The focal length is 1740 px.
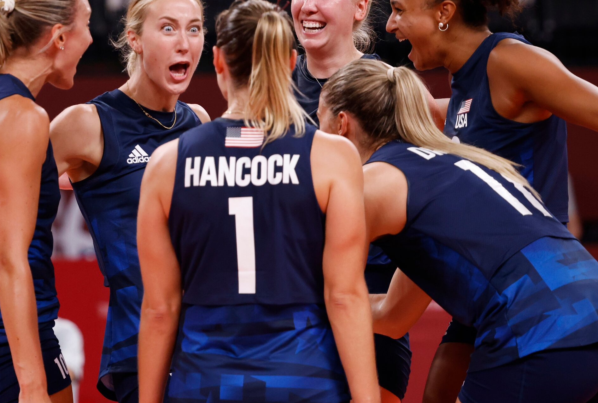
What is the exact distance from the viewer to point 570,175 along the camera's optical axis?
1833 cm

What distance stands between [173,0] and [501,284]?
1820 mm

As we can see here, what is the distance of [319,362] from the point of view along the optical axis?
4546mm

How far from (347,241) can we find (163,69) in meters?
1.66

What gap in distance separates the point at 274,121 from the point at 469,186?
695 millimetres

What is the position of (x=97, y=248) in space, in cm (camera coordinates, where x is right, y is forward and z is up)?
(-70, 603, -16)

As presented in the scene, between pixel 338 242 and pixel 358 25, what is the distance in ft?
8.87

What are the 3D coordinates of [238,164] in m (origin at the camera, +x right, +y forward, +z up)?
(-0.16, 4.51, 0.10)

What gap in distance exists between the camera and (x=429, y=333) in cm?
966

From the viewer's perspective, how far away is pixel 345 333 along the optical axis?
4.57m

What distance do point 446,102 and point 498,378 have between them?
2575mm

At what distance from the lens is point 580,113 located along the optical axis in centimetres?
552

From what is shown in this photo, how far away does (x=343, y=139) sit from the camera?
184 inches

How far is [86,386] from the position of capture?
10.7 meters

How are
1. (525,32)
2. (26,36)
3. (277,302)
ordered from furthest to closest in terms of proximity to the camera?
1. (525,32)
2. (26,36)
3. (277,302)

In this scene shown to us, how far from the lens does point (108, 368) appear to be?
19.4ft

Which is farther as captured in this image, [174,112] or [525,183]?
[174,112]

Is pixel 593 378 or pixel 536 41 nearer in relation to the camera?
pixel 593 378

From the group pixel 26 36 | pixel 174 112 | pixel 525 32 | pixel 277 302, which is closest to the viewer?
pixel 277 302

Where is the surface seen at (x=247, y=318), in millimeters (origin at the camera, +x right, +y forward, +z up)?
(-134, 4513, -302)

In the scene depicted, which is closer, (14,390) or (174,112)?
(14,390)

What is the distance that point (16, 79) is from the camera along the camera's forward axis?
5.24 m

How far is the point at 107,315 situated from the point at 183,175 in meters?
1.68
